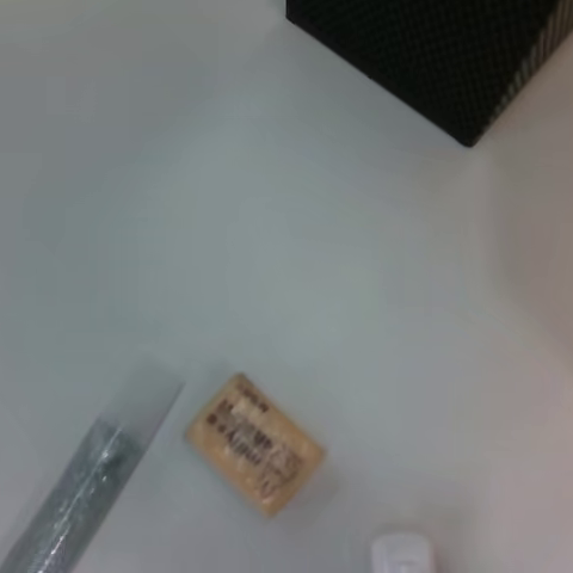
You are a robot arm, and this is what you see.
Measured point to point, the eraser at pixel (254,443) and the pen holder at pixel (435,48) are 11.2 cm apart.
From one end to the other, the eraser at pixel (254,443) is roughly 3.2 cm.
The span of the eraser at pixel (254,443) from edge to edge is 2.2 cm.
